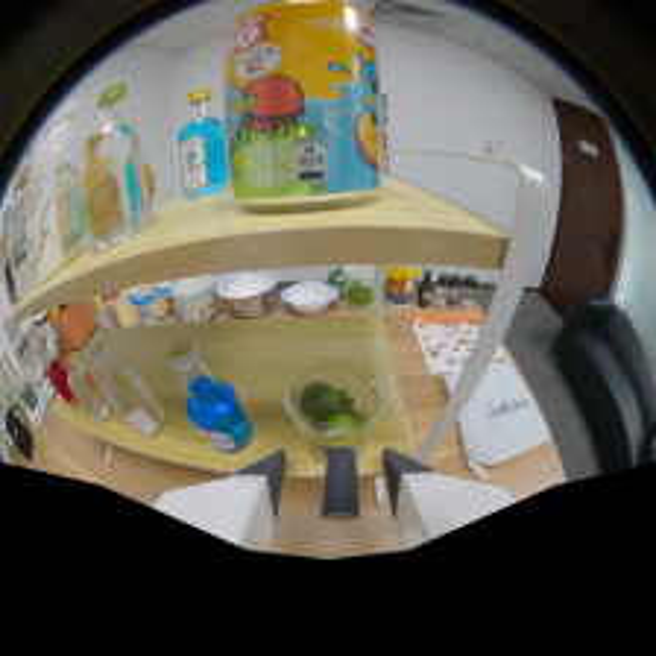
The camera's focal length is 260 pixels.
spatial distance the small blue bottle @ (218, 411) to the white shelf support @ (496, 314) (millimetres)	160
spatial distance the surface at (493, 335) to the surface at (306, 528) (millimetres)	310
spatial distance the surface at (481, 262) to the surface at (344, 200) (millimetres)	46
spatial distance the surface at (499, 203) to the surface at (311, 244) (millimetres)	2394
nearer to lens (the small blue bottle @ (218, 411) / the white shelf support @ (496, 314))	white shelf support
